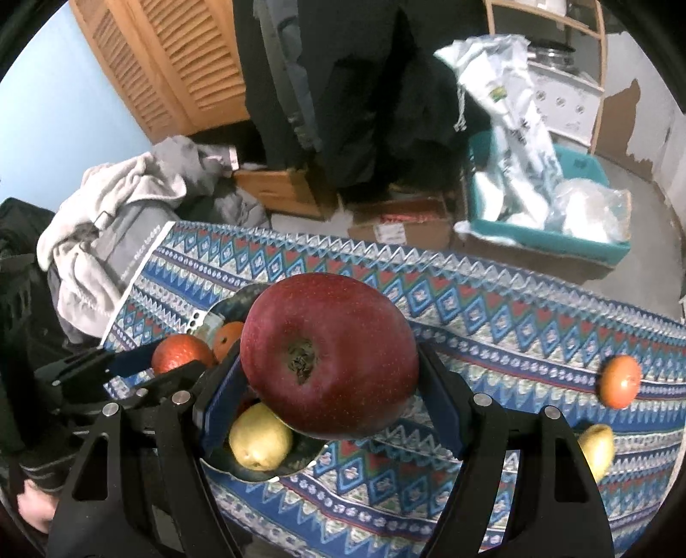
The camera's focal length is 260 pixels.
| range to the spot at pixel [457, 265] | 29.1 centimeters |
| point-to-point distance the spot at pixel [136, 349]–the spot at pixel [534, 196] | 57.3 centimeters |
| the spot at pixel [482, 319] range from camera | 26.2 centimeters |
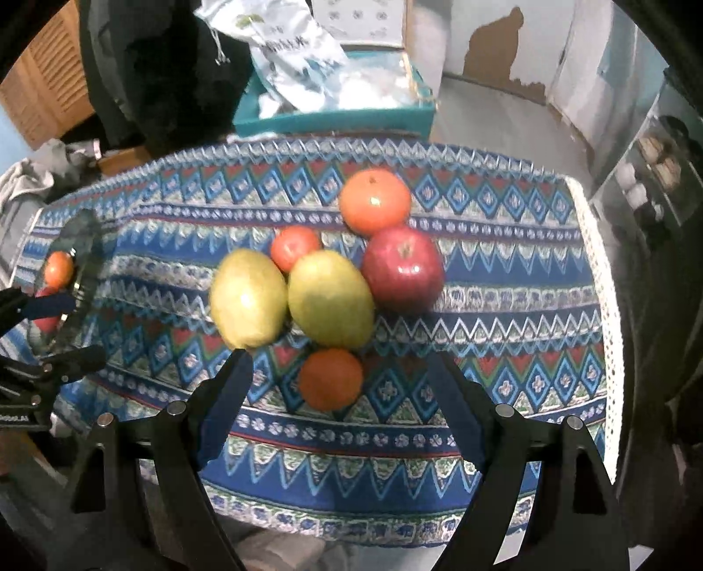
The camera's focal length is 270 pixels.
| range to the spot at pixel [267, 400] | 20.4 centimeters |
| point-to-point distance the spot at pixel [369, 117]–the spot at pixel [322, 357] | 38.0 centimeters |
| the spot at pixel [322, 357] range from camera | 18.4 centimeters |
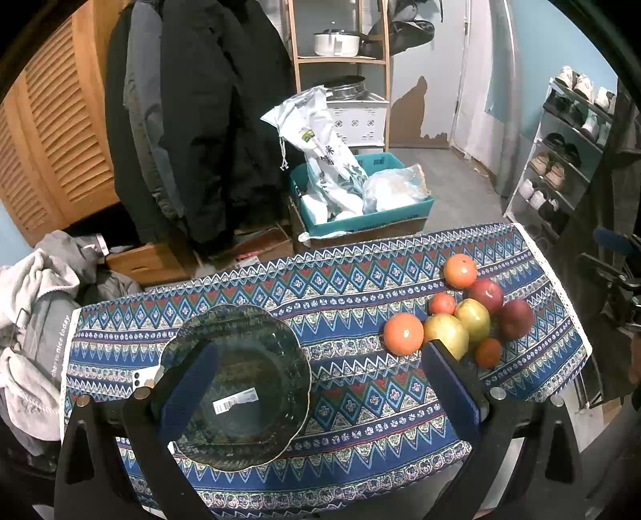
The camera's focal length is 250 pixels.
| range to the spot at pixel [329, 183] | 58.6 centimeters |
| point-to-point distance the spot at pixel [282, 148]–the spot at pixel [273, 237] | 35.8 centimeters |
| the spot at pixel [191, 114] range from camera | 37.2 centimeters |
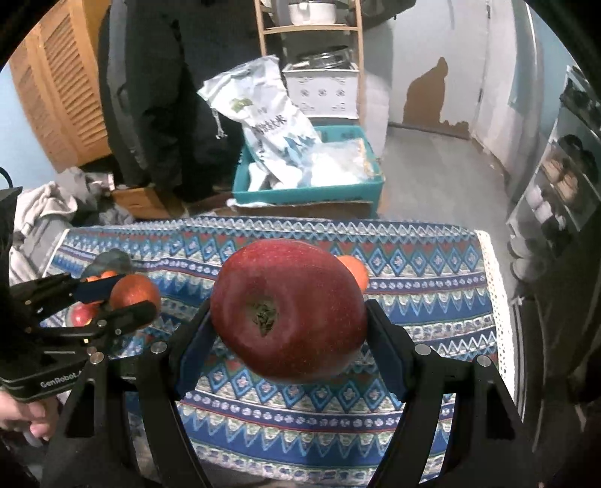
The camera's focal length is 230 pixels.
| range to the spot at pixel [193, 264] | 37.4 centimeters |
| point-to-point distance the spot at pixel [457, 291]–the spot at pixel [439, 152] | 123.4 centimeters |
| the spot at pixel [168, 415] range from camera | 4.5 centimeters |
